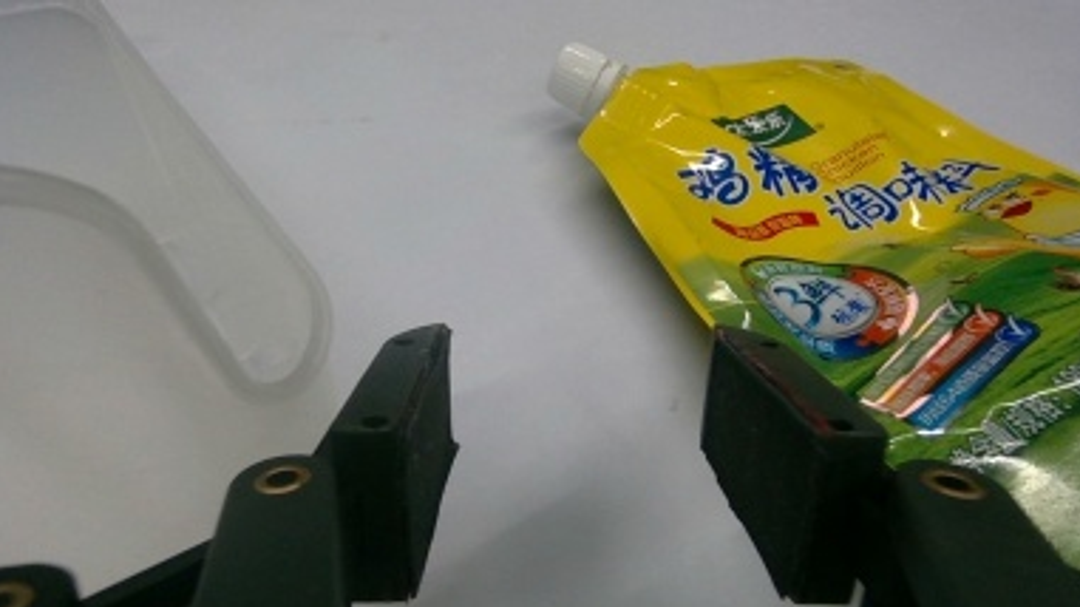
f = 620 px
From the image, the width of the white screw cap is estimated at 20 mm.
